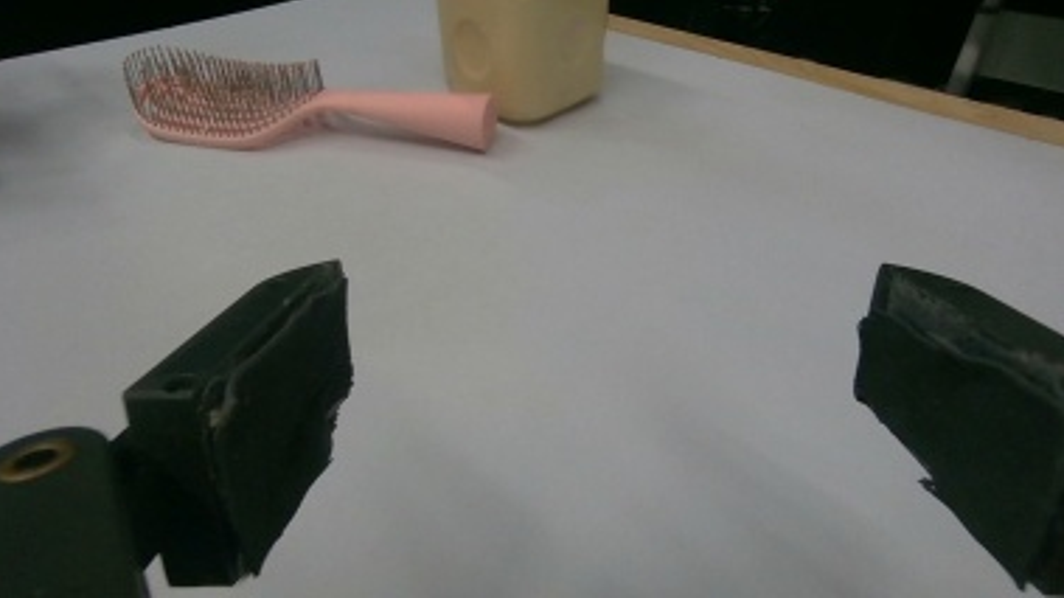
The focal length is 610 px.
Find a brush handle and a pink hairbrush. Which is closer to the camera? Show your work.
Brush handle: at (453, 116), depth ≈ 32.6 cm
Pink hairbrush: at (211, 99), depth ≈ 36.7 cm
Comparison: 32.6 < 36.7
Closer: brush handle
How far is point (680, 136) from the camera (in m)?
0.355
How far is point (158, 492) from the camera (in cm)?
6.2
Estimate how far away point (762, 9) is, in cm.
174.4
